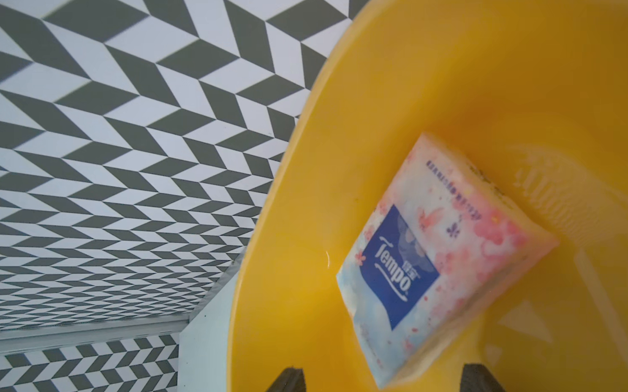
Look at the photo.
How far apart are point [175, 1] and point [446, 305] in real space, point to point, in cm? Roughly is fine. 14 cm
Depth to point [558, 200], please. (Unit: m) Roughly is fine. 0.08 m
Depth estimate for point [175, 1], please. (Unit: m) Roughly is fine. 0.12 m
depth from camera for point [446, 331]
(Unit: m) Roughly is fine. 0.08 m
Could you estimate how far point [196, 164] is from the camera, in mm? 215 mm
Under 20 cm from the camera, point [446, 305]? yep
